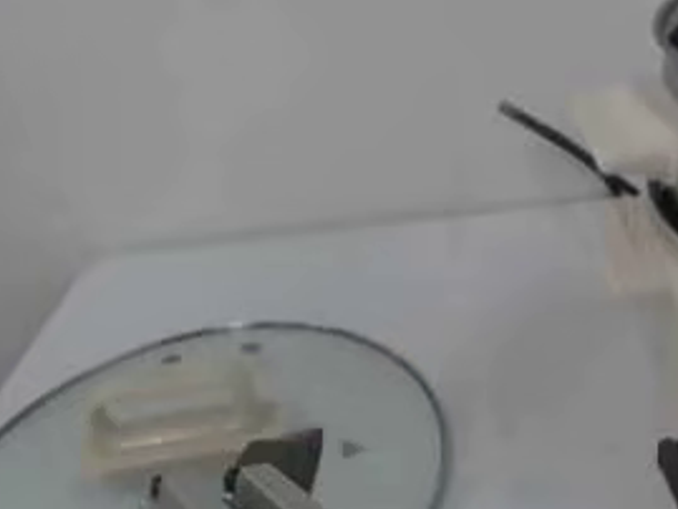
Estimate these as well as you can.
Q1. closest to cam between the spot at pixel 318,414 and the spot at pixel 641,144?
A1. spot at pixel 641,144

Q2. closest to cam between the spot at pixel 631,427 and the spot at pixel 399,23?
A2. spot at pixel 631,427

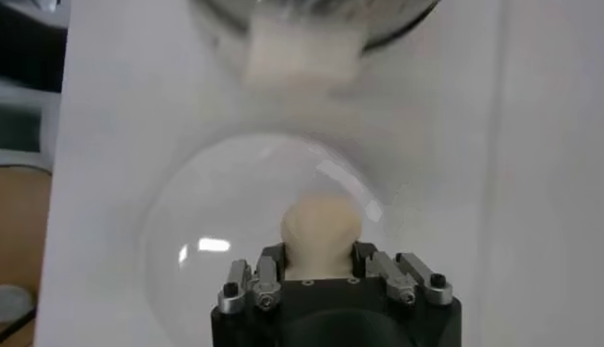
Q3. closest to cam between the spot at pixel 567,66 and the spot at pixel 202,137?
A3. spot at pixel 202,137

